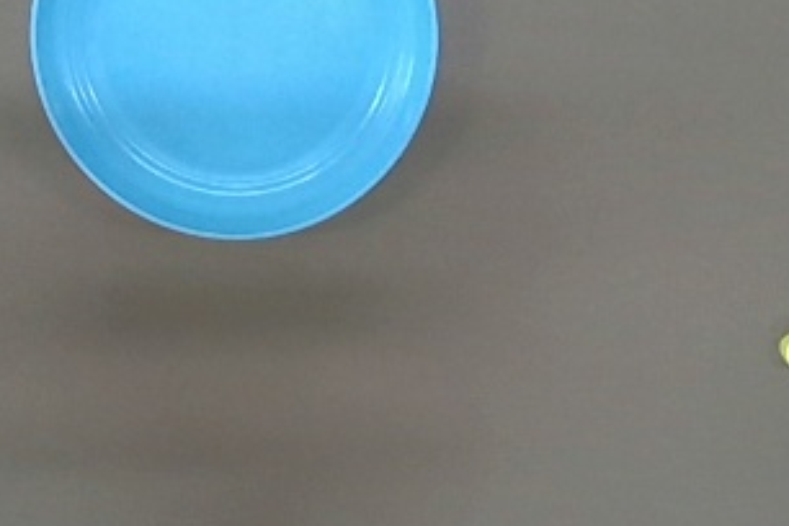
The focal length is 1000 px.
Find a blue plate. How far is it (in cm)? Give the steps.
Location: (238, 1)
Opposite edges: (32, 36), (437, 36)
Apparent size = 437 − 32 = 405 px
Real size ≈ 19.7 cm
Distance = focal length × real size / apparent size = 1000 × 19.7 / 405 = 48.6 cm
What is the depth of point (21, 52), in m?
0.51
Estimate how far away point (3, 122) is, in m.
0.52
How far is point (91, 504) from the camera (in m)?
0.60
